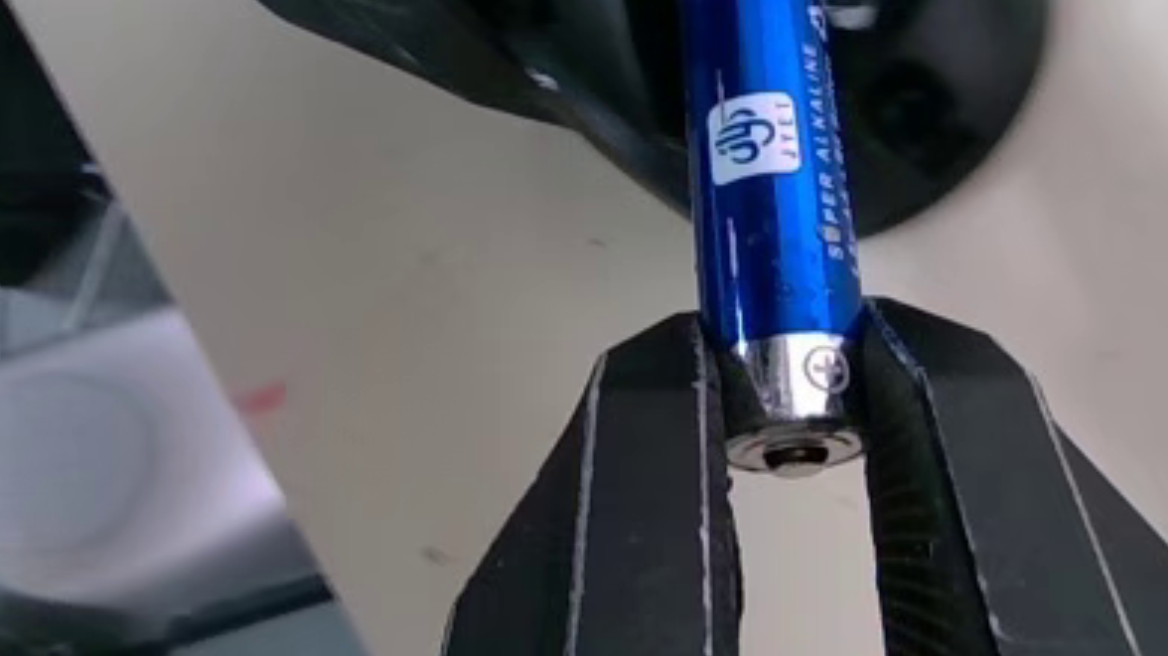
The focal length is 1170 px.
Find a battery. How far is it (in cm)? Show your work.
Position in the image: (773, 192)
Edges: (692, 214), (849, 199)
Size in the image = sqrt((849 - 692)^2 + (214 - 199)^2) = 158 px
Actual size ≈ 1.4 cm
Distance = focal length * actual size / size in the image = 1170 * 1.4 / 158 = 10.4 cm
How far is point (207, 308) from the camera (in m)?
0.169
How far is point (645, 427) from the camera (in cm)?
7.9
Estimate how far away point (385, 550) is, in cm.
15.2
